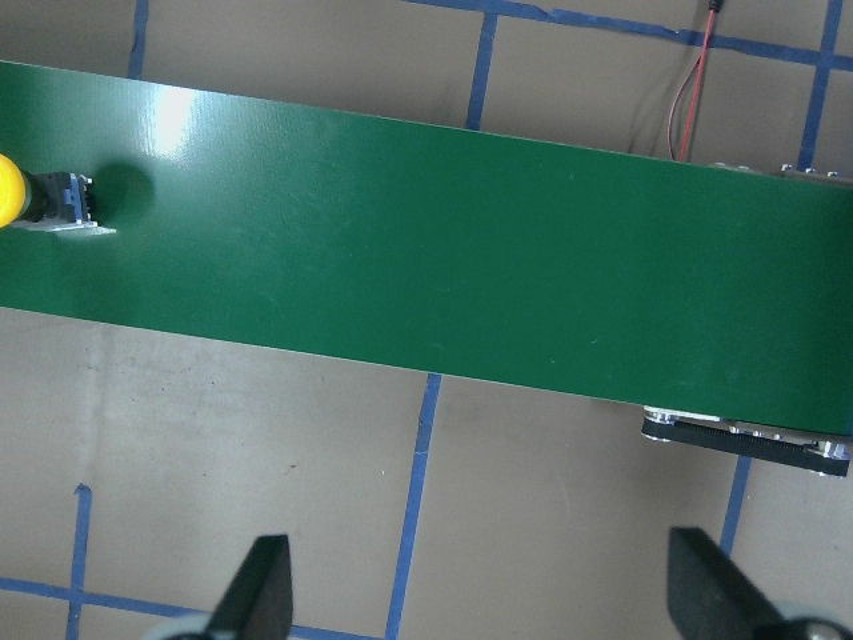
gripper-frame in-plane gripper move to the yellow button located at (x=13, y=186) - left: 0.230 m; up: 0.109 m
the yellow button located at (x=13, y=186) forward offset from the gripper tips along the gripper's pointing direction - 0.175 m
